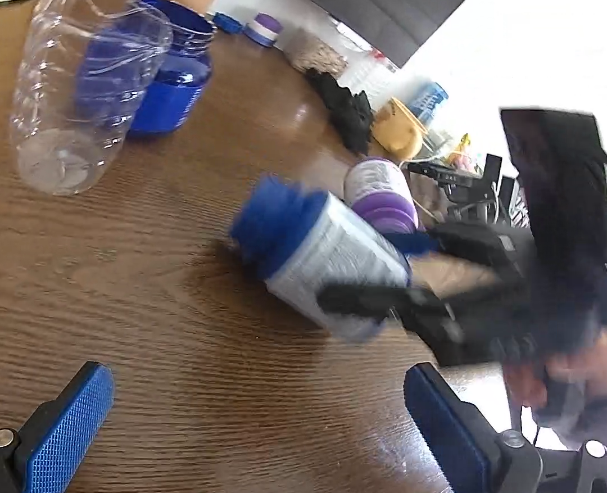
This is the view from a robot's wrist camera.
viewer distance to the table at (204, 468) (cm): 12
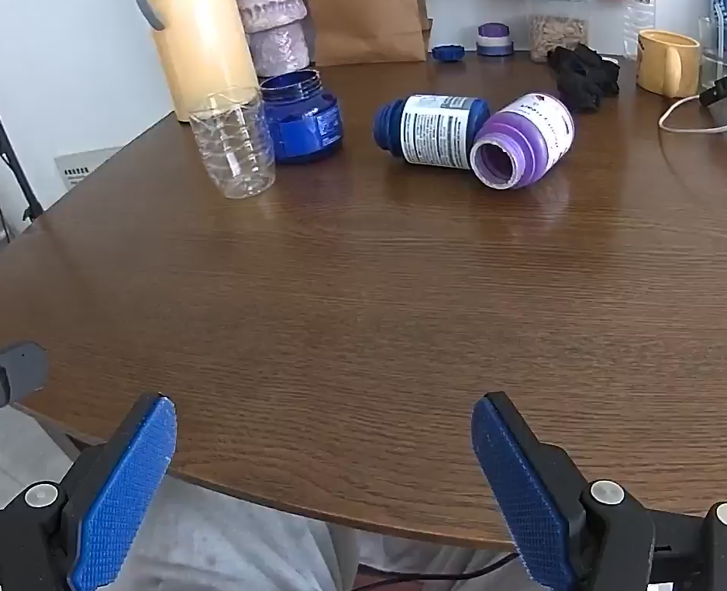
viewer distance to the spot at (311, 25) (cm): 78
